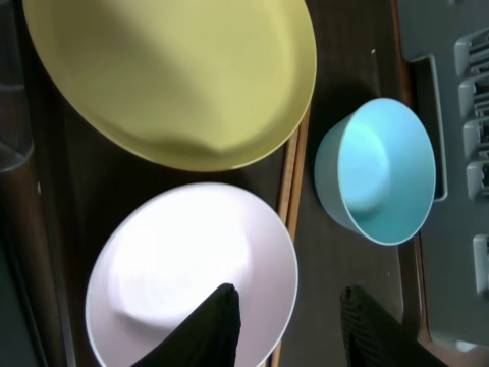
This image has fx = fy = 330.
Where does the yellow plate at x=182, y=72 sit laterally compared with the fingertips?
Around 7.3 cm to the left.

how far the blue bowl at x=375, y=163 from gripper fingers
About 25.2 cm straight-line.

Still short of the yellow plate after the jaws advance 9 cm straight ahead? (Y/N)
Y.

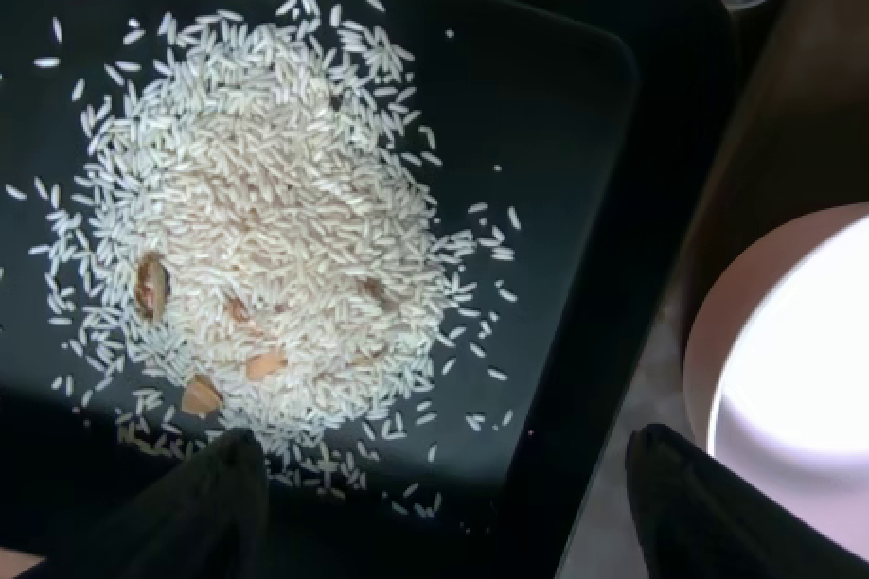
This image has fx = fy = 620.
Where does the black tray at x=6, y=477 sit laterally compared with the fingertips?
Around 13.0 cm to the left.

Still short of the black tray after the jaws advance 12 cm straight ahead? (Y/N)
N.

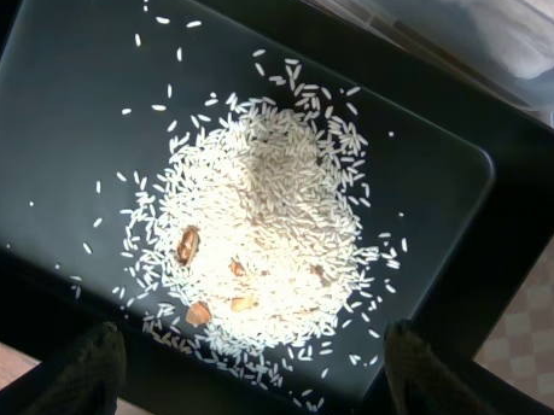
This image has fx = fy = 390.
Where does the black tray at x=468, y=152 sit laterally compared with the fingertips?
Around 11.0 cm to the right.

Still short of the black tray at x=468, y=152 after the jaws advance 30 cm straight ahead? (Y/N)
N.

